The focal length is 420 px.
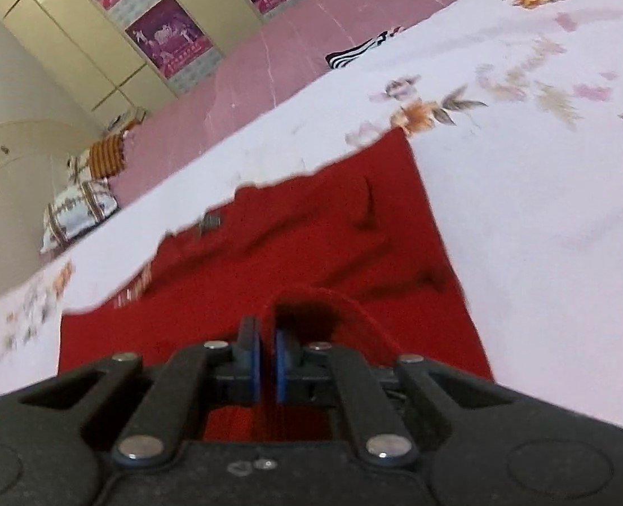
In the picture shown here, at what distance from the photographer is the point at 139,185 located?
60.92 inches

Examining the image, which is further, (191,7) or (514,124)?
(191,7)

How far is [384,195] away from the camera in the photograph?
0.319 m

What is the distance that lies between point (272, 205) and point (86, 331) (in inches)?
10.80

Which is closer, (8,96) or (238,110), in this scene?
(238,110)

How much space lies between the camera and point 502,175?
0.288 meters

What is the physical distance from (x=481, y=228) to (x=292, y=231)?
0.157 meters

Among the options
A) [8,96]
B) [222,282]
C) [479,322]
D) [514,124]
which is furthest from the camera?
[8,96]

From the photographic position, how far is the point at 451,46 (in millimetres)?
417

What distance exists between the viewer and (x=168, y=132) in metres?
1.767

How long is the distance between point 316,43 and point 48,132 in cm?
164.4

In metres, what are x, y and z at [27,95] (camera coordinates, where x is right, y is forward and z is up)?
(-1.684, 1.962, 0.935)

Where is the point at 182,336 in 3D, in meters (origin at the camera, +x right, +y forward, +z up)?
(-0.109, 0.345, -0.073)

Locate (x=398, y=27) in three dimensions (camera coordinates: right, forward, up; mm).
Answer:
(255, 1030, 620)

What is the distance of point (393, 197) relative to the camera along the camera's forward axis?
31.3 centimetres

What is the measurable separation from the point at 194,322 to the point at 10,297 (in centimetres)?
67.7

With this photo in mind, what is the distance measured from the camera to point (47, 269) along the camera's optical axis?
70.3cm

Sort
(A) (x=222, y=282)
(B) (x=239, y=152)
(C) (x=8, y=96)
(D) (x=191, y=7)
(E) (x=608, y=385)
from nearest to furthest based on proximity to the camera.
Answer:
(E) (x=608, y=385), (A) (x=222, y=282), (B) (x=239, y=152), (C) (x=8, y=96), (D) (x=191, y=7)

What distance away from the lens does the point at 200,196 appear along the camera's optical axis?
523 millimetres

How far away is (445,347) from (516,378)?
4.8 centimetres

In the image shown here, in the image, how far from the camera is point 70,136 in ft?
6.964

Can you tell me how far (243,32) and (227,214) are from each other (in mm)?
2340
